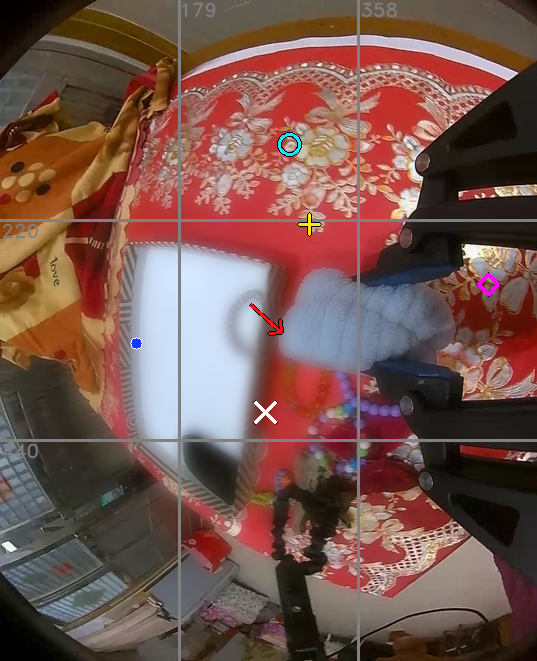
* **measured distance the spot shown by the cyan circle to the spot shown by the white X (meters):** 0.276
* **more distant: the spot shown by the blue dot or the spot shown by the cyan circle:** spot shown by the blue dot
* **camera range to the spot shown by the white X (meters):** 0.255
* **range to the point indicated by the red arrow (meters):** 0.106
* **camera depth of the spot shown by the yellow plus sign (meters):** 0.211
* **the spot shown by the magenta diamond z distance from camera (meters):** 0.155
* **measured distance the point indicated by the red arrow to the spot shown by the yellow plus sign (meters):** 0.140
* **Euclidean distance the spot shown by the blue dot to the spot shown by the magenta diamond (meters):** 0.426
